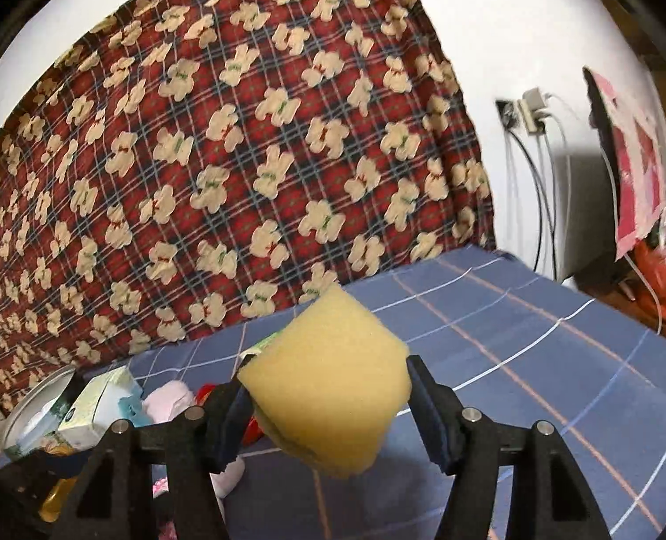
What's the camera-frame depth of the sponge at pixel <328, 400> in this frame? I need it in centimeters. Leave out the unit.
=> 8.5
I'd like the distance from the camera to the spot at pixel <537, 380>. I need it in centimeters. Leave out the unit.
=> 16.4
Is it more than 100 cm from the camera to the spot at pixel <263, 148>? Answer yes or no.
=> No.
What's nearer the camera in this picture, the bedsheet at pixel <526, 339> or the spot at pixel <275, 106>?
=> bedsheet at pixel <526, 339>
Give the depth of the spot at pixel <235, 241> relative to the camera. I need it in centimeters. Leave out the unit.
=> 43.0
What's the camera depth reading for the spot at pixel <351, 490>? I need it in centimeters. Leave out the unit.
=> 13.5
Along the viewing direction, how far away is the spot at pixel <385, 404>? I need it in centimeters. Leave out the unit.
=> 8.9
